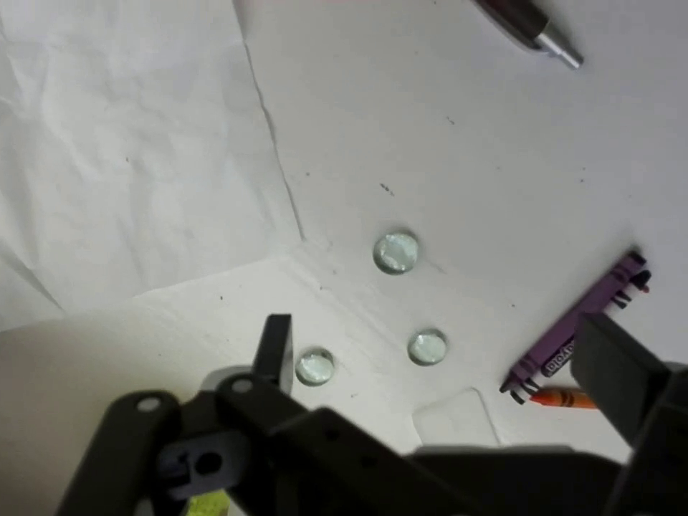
Out of the spot at pixel [521, 466] and the spot at pixel [384, 269], the one further from the camera is the spot at pixel [384, 269].
From the camera's viewpoint, the farther of the spot at pixel [555, 327] and the spot at pixel [259, 355] is the spot at pixel [555, 327].
Of the spot at pixel [438, 48] and the spot at pixel [674, 476], the more distant from the viewpoint is the spot at pixel [438, 48].
The spot at pixel [655, 187] is at a depth of 0.24 metres.
